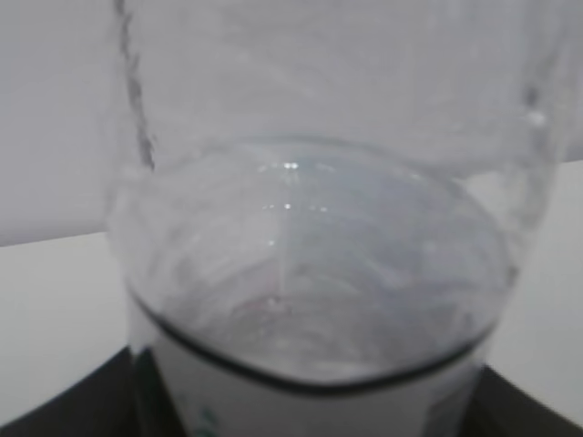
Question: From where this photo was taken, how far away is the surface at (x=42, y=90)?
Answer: 25.9 centimeters, roughly.

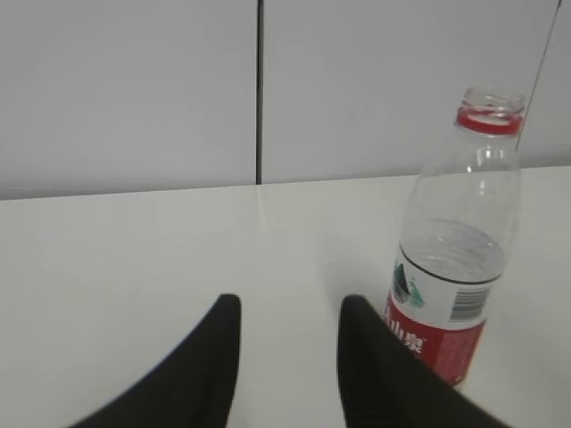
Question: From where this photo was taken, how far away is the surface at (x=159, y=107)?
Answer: 51.4 centimeters, roughly.

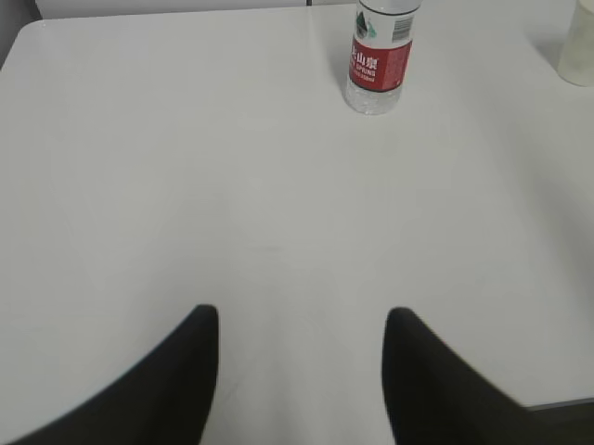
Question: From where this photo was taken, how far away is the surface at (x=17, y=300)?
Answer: 31.6 centimeters, roughly.

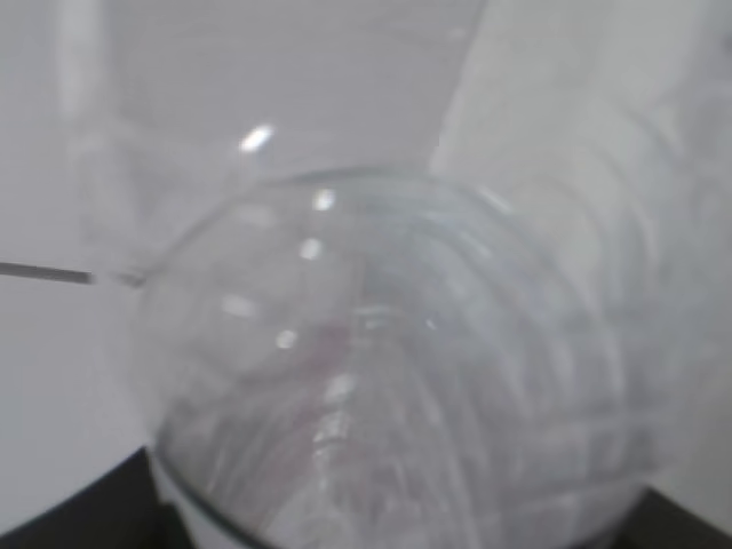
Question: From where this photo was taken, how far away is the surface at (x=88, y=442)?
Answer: 32.5 centimeters, roughly.

